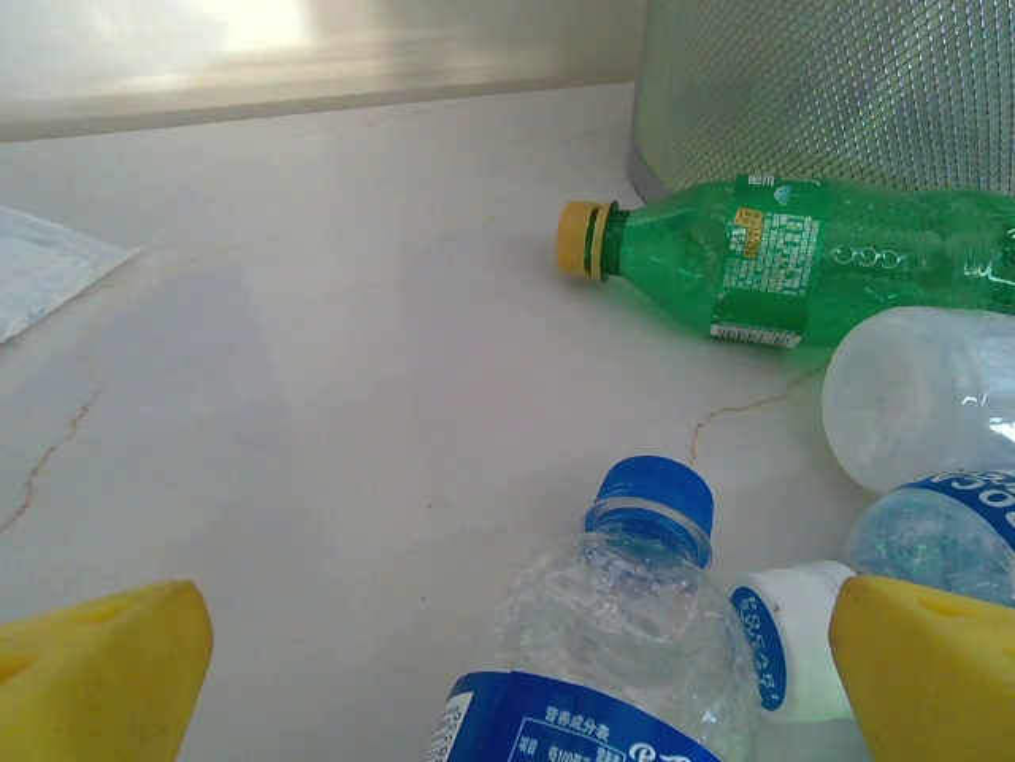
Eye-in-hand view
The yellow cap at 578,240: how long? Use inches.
1.1 in or so.

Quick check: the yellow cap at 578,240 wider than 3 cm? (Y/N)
N

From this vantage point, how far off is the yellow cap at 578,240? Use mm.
It's 241 mm away.

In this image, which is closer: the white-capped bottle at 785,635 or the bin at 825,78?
The white-capped bottle, by the look of it.

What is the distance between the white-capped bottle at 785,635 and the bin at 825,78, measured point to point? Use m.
Estimated: 0.188 m.

